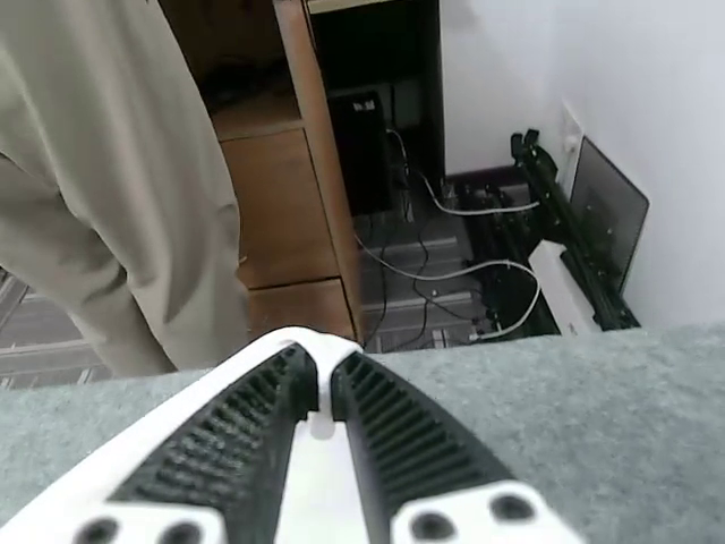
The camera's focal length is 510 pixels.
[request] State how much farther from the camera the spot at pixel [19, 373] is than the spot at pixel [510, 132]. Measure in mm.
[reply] 383 millimeters.
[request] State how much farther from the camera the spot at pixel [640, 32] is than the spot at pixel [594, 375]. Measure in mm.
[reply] 330 millimeters.
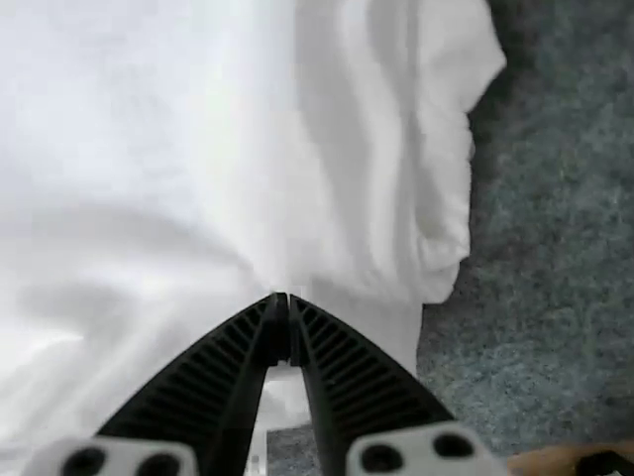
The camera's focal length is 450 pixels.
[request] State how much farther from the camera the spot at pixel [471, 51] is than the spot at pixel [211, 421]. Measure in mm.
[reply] 34 millimeters.
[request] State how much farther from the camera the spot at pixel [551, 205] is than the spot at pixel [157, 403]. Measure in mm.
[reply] 53 millimeters.
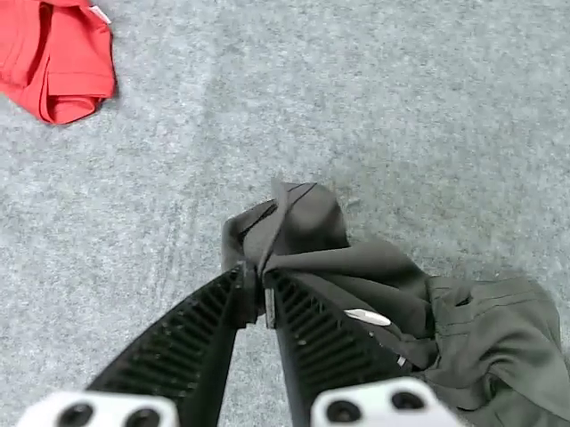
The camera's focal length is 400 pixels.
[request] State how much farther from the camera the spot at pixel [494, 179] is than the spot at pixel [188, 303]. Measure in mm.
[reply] 214 millimeters.
